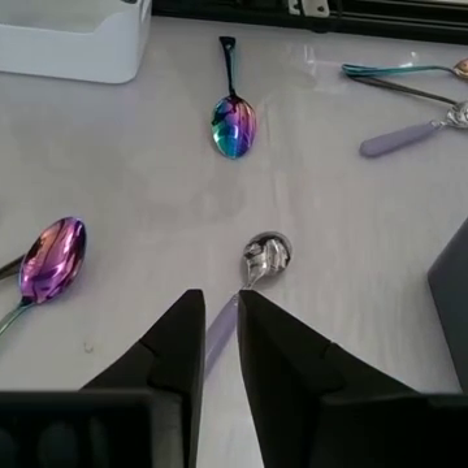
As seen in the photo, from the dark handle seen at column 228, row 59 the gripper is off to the left.
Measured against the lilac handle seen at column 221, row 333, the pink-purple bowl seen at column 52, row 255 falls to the left in the image.
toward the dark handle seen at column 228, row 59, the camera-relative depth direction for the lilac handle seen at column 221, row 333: farther
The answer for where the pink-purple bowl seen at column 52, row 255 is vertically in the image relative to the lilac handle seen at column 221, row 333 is up.
